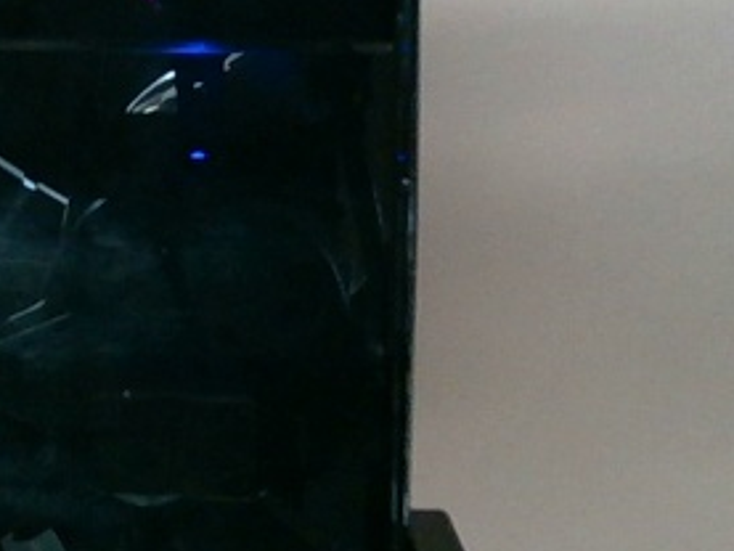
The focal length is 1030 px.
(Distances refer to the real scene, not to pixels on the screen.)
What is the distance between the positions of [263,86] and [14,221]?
0.034 meters

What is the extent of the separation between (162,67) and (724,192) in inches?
9.75

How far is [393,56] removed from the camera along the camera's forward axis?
0.120 m

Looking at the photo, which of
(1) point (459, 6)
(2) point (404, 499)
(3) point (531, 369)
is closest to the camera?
(2) point (404, 499)

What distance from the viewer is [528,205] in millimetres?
313

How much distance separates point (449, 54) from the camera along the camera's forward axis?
291 mm

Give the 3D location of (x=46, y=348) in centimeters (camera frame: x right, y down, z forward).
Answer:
(-3.9, 0.9, 12.3)

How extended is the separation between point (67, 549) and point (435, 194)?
0.194m

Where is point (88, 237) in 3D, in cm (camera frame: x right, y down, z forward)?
(-3.3, -0.4, 11.9)

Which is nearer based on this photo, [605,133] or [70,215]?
[70,215]

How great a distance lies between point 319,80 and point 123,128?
0.024 meters

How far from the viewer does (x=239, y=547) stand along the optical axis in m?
0.133

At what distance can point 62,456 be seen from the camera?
4.99 inches

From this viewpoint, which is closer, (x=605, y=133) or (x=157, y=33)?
(x=157, y=33)

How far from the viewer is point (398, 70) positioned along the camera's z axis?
12.1 cm

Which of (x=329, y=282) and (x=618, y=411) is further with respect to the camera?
(x=618, y=411)

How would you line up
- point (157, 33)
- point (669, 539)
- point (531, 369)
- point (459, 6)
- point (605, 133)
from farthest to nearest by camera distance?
point (669, 539), point (531, 369), point (605, 133), point (459, 6), point (157, 33)

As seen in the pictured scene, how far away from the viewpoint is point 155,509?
0.130 meters

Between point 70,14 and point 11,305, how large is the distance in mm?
36

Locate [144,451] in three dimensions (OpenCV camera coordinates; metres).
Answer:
(-0.028, 0.022, 0.127)

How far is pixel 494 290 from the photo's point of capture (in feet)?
1.055

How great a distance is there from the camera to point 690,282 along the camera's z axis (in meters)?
0.335

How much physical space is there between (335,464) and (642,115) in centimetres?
21.0
